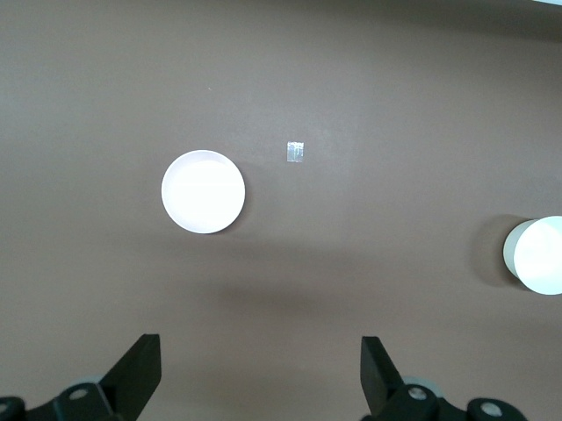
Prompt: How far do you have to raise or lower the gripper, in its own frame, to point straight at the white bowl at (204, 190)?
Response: Up 67 millimetres.

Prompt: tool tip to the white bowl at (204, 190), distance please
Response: 390 millimetres.

